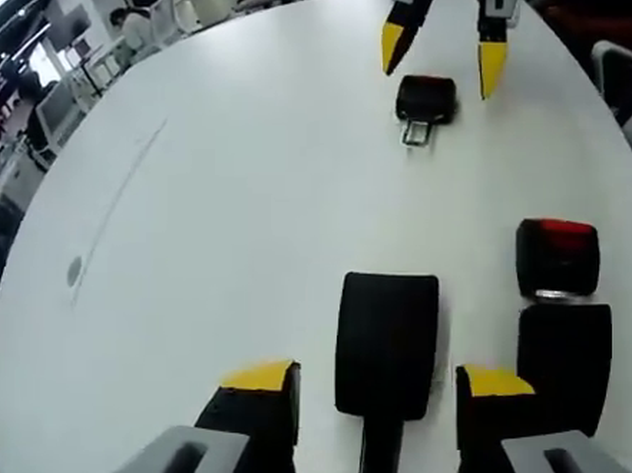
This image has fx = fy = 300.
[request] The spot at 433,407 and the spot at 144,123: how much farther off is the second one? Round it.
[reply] roughly 0.29m
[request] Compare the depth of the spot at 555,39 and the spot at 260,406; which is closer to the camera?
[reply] the spot at 260,406
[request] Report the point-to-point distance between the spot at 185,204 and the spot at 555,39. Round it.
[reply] roughly 0.54m
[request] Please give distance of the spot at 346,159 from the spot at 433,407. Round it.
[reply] roughly 0.20m
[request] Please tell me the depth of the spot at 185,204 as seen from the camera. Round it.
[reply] roughly 0.28m
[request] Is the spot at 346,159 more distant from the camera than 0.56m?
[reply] no
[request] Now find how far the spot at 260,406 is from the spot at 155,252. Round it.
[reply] roughly 0.23m
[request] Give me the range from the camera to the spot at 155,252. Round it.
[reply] roughly 0.26m
